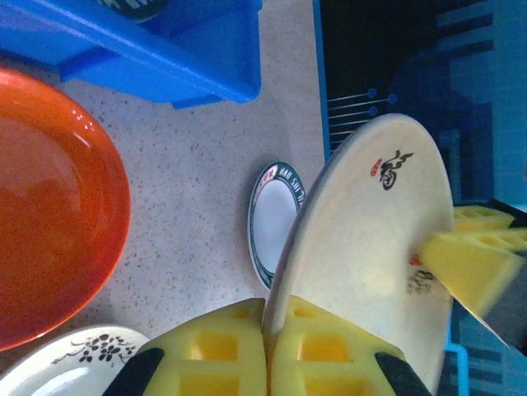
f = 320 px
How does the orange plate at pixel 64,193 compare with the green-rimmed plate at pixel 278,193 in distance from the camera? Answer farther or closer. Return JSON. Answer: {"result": "closer"}
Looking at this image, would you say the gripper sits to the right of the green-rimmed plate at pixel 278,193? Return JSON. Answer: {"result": false}
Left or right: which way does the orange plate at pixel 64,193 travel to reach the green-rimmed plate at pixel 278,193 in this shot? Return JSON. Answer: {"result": "right"}
